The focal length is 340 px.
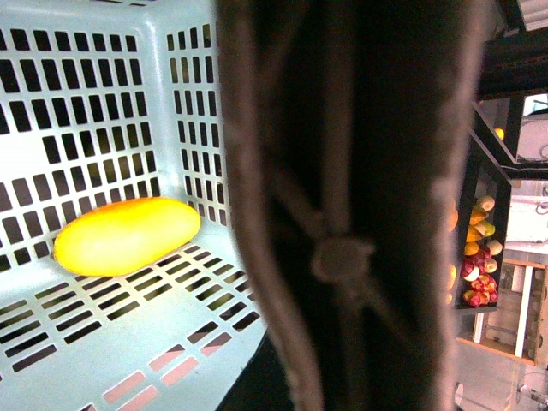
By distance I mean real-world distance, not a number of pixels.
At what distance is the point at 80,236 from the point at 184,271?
8.8 cm

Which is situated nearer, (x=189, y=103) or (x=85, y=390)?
(x=85, y=390)

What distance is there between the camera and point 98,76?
0.27m

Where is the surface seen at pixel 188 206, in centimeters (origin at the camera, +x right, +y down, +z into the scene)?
(-8.4, -0.4, 34.0)

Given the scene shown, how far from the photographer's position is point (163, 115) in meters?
0.30

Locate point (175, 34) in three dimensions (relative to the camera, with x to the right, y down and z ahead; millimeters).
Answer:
(-80, -143, 276)

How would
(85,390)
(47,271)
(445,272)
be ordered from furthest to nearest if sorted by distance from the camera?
(47,271), (85,390), (445,272)

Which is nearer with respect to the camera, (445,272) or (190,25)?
(445,272)

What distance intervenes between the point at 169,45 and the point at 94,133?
0.311 feet

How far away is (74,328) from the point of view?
0.796ft

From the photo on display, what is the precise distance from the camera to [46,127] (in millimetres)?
249

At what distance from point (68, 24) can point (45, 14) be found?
1.4cm

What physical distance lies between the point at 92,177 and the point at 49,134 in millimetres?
51

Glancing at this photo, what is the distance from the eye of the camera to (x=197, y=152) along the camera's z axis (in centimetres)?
30.8

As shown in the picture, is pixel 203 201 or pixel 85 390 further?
pixel 203 201

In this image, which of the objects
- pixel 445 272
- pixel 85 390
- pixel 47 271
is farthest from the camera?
pixel 47 271

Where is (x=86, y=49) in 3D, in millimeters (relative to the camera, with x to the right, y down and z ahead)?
(-140, -121, 254)

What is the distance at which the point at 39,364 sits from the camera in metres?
0.22

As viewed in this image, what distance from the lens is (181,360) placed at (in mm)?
220

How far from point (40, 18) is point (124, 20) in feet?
0.19

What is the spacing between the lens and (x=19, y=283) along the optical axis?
26.8 cm

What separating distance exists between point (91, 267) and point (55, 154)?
9.3cm

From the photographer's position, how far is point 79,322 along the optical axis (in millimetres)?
247
